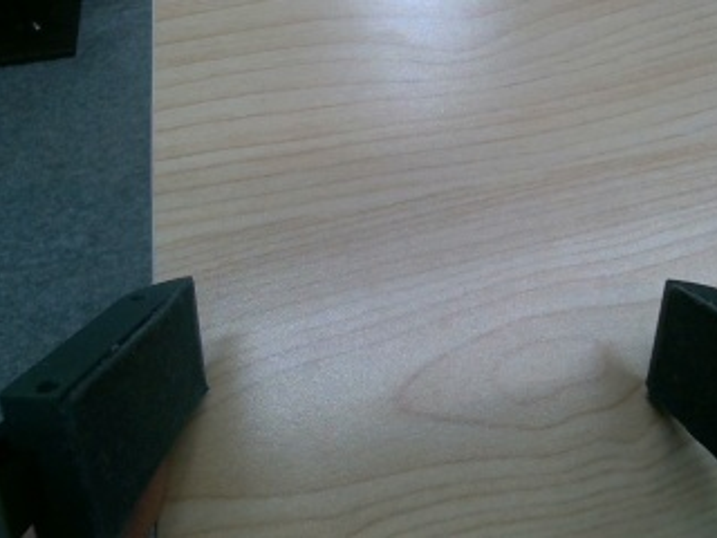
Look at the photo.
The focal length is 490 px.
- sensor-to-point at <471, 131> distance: 12.7 cm
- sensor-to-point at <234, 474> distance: 9.1 cm
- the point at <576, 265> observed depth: 10.7 cm
